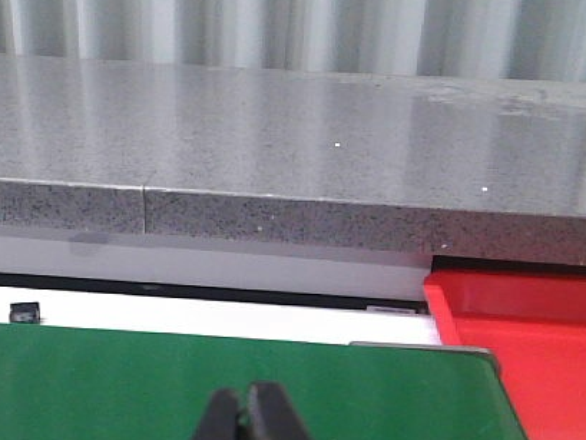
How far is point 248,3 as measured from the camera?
40.91 inches

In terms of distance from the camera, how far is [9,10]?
105.8 centimetres

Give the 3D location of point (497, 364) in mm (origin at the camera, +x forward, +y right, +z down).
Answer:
(380, 107, 76)

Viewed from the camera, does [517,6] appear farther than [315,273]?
Yes

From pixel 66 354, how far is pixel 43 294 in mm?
224

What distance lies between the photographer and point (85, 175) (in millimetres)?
555

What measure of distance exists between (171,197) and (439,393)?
0.268 metres

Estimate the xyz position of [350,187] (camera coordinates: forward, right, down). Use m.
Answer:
(0.563, 0.045, -0.026)

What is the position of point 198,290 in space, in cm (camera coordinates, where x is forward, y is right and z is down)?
(58.1, -7.9, 5.8)

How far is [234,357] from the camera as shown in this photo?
1.201ft

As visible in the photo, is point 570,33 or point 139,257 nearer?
point 139,257

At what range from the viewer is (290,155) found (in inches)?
25.11

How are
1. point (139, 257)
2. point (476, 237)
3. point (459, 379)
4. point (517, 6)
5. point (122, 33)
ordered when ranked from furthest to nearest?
point (122, 33)
point (517, 6)
point (139, 257)
point (476, 237)
point (459, 379)

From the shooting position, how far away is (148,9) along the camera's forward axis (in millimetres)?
1049

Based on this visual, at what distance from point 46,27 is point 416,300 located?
78.4 cm

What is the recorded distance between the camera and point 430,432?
320 mm

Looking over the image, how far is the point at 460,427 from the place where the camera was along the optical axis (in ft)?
1.067

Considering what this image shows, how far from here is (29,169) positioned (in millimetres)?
560

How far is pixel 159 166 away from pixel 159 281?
96mm

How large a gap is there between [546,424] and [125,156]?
1.270 feet

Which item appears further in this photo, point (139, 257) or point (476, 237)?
point (139, 257)

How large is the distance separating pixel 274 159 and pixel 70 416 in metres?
0.355

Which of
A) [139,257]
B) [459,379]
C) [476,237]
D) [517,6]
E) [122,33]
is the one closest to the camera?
[459,379]
